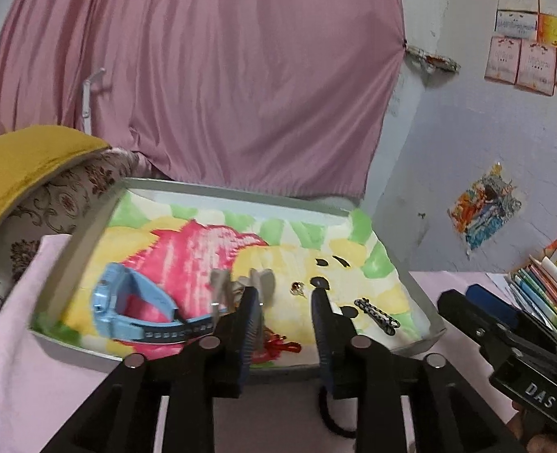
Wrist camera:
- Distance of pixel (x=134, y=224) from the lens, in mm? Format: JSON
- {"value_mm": 262}
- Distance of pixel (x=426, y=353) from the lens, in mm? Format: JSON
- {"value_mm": 205}
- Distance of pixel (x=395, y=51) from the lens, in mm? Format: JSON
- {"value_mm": 998}
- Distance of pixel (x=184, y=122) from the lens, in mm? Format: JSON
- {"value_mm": 1093}
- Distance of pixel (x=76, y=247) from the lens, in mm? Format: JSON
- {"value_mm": 174}
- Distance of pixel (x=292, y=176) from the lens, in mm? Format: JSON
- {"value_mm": 1314}
